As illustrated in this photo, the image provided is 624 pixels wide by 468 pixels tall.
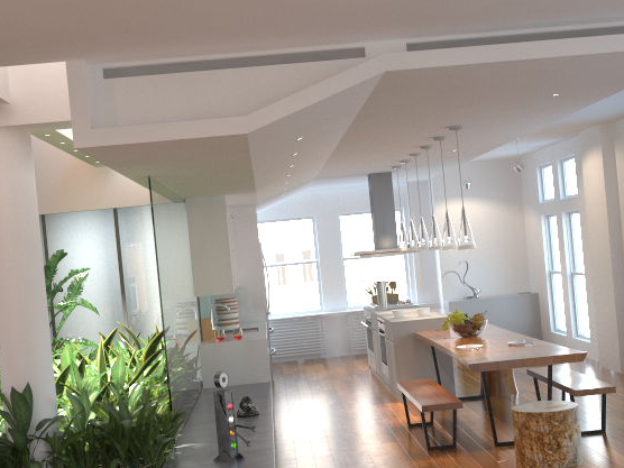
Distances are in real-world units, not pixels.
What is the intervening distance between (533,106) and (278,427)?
4.02m

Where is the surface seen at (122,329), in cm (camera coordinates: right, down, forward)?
(-200, 101, 1050)

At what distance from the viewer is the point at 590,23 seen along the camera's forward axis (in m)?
5.30

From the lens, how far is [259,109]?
206 inches

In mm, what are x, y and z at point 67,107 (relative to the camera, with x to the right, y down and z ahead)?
(-1502, -779, 6167)

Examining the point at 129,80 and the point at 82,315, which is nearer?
the point at 129,80

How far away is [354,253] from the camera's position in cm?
1210

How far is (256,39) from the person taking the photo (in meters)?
4.96

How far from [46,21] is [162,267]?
3170 mm

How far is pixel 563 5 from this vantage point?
4.82 metres

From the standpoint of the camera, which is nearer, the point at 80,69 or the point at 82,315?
the point at 80,69

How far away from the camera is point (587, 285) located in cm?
1199

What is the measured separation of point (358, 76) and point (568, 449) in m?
3.16

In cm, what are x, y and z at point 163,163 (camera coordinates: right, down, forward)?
(-93, -44, 622)

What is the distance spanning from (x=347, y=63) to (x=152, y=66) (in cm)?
102

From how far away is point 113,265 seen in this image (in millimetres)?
10508

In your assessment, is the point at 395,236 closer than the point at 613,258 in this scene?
No

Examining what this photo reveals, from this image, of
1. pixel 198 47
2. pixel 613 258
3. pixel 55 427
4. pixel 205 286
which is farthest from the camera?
pixel 613 258

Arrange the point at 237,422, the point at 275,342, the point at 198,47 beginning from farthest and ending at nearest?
the point at 275,342 → the point at 237,422 → the point at 198,47

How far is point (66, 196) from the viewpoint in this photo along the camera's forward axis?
1041 centimetres

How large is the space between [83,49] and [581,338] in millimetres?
9204

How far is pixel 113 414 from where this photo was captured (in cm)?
625

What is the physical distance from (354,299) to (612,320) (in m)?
5.05
